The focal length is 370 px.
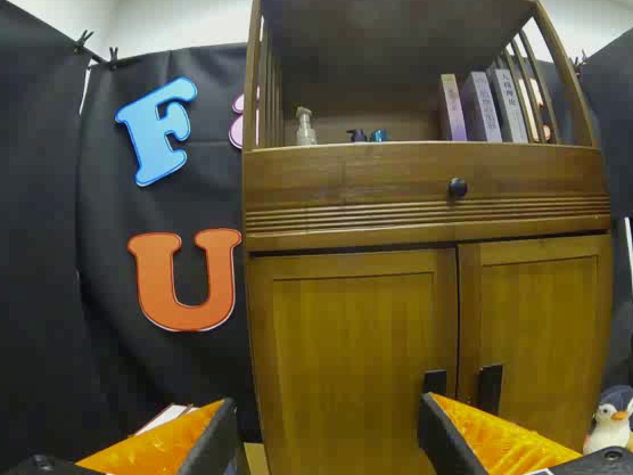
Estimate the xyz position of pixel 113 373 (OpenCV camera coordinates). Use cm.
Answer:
(-61.7, 45.7, 90.3)

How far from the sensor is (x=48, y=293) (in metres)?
0.76

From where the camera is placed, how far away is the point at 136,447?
0.09 m

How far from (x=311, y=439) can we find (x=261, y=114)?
580 millimetres

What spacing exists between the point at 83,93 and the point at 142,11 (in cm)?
62.5

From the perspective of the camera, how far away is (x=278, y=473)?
1.490ft

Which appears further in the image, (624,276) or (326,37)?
(624,276)

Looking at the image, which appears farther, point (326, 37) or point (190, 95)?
point (190, 95)

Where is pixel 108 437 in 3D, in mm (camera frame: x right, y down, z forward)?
(-639, 680, 809)

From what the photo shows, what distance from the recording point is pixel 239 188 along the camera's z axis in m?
0.98

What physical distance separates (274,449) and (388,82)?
96.1 cm

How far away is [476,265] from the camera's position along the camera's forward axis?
0.46 meters

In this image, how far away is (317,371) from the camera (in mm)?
459

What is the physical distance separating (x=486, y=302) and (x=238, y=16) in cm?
138.3

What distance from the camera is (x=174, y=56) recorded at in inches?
39.87

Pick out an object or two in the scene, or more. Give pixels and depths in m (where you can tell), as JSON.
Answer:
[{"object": "round knob", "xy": [458, 189], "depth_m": 0.449}, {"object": "small bottle", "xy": [304, 128], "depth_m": 0.819}, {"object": "shoe cabinet", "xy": [427, 283], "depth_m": 0.459}, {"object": "toy penguin", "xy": [613, 420]}]

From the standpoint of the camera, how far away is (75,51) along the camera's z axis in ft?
2.78

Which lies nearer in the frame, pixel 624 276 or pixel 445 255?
pixel 445 255
